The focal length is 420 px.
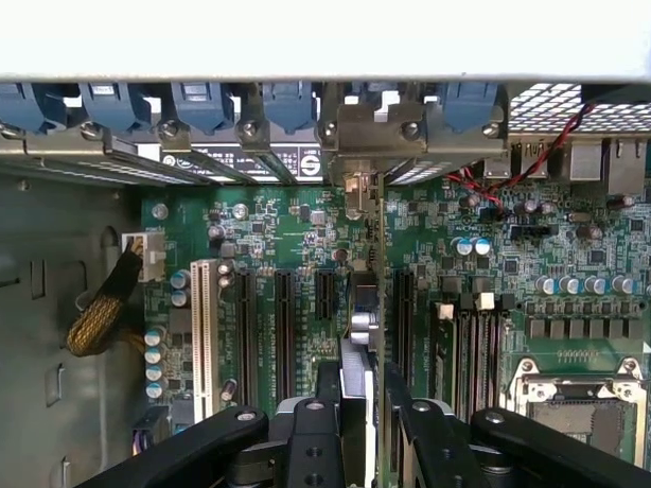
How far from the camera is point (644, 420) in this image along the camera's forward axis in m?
0.222

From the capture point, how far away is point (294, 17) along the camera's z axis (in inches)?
2.45

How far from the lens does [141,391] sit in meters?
0.219

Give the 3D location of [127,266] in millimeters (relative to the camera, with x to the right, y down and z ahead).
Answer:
(-80, 9, 168)

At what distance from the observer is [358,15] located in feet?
0.205

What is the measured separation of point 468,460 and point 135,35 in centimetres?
9.2

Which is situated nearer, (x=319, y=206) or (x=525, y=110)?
(x=525, y=110)

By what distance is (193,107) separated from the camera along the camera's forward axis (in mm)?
93

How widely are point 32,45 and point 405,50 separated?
56 millimetres

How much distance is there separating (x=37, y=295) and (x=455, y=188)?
0.624 ft

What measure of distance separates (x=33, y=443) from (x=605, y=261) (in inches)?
10.64

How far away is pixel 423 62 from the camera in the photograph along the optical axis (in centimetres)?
6.3

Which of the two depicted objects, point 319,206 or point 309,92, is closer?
point 309,92

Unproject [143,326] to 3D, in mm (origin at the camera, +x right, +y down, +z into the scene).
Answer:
(-96, 43, 219)

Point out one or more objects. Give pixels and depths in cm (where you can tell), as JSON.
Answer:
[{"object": "gpu", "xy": [362, 316]}, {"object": "green motherboard", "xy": [275, 226], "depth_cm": 21.7}]

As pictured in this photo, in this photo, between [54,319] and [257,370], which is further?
[257,370]

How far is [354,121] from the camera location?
10.5 cm

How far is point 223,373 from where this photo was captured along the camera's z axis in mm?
219
